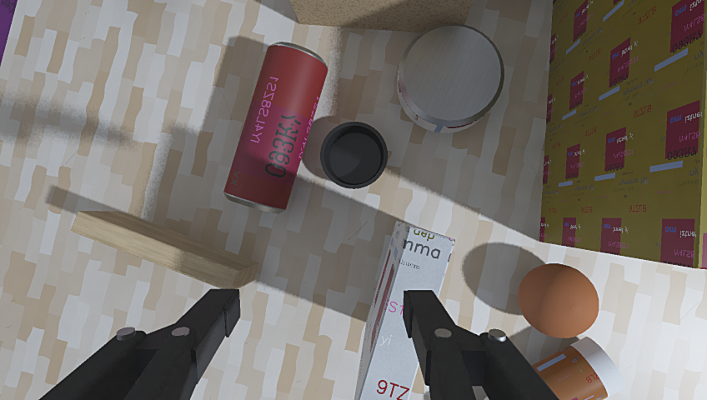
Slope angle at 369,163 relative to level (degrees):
0
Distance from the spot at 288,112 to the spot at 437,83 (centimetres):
12
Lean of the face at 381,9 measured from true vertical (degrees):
0
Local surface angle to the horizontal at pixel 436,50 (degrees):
0
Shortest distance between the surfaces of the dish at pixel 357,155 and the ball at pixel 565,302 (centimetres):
14
